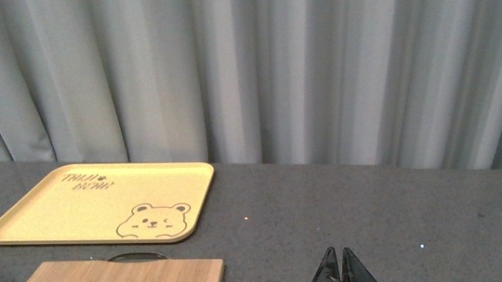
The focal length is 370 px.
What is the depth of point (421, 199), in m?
0.628
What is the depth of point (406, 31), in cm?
63.5
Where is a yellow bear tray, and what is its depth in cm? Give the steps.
Location: (85, 202)
Edge pixels: (14, 205), (203, 202)
Size in the image = sqrt((203 - 14)^2 + (205 - 202)^2) = 189 px
Physical size: about 30.7 cm
Depth = focal length * physical size / size in the image = 370 * 30.7 / 189 = 60.1 cm
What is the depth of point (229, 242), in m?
0.533
